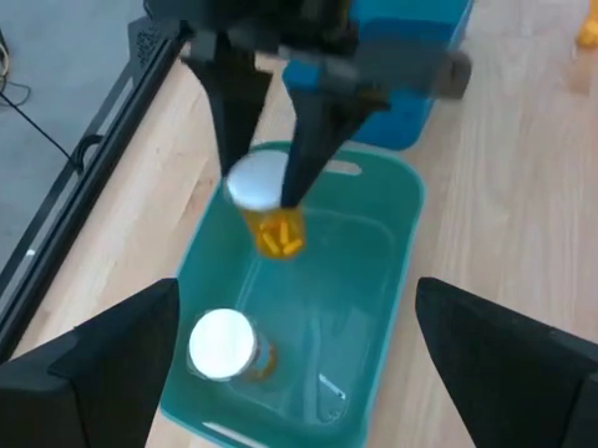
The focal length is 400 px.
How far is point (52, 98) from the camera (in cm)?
205.7
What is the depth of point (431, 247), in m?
0.317
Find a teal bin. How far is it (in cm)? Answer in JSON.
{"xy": [317, 299], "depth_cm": 32.3}
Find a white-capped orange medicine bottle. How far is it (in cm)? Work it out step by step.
Pixel: (275, 223)
Edges: (251, 151), (279, 257)
Span in the image = √((279 - 251)² + (257 - 151)²) = 110 px
True span ≈ 7.1 cm
Distance = focal length · true span / span in the image = 400 · 7.1 / 110 = 25.8 cm
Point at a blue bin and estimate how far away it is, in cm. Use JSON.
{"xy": [422, 19], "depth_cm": 42.2}
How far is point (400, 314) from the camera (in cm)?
30.2
